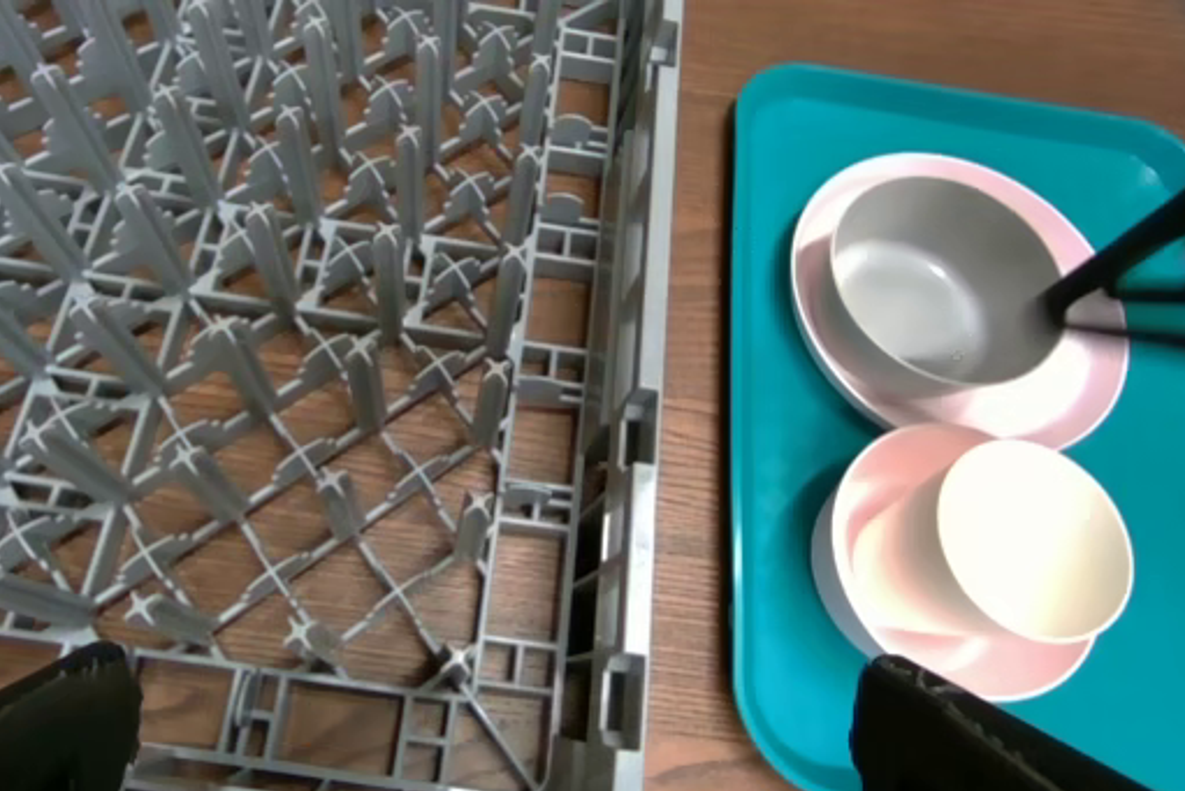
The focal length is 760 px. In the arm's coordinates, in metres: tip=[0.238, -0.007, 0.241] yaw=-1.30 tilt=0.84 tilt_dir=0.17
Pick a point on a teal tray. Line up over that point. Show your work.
Teal tray: pixel (1142, 708)
Spot straight below the gripper: (434, 708)
Offset right in the image ≈ 0.334 m
Offset up in the image ≈ 0.001 m
Image right, in the arm's axes = (cos(yaw), sin(yaw)) = (cos(-1.30), sin(-1.30)) = (0.267, -0.964)
Image up, in the arm's axes = (-sin(yaw), cos(yaw)) = (0.964, 0.267)
Move = offset right * image right + offset up * image up = 0.334 * (0.267, -0.964) + 0.001 * (0.964, 0.267) = (0.090, -0.322) m
Goal = tip + move = (0.238, -0.007) + (0.090, -0.322) = (0.328, -0.329) m
Distance to move = sqrt(0.090^2 + (-0.322)^2) = 0.334 m
Lined up already (within 0.02 m)? 0.334 >= 0.02, so no
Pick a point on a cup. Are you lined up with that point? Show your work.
Cup: pixel (993, 555)
Spot straight below the gripper: (434, 708)
Offset right in the image ≈ 0.203 m
Offset up in the image ≈ 0.052 m
Image right, in the arm's axes = (cos(yaw), sin(yaw)) = (cos(-1.30), sin(-1.30)) = (0.267, -0.964)
Image up, in the arm's axes = (-sin(yaw), cos(yaw)) = (0.964, 0.267)
Move = offset right * image right + offset up * image up = 0.203 * (0.267, -0.964) + 0.052 * (0.964, 0.267) = (0.104, -0.182) m
Goal = tip + move = (0.238, -0.007) + (0.104, -0.182) = (0.342, -0.189) m
Distance to move = sqrt(0.104^2 + (-0.182)^2) = 0.210 m
Lined up (within 0.02 m)? 0.210 >= 0.02, so no
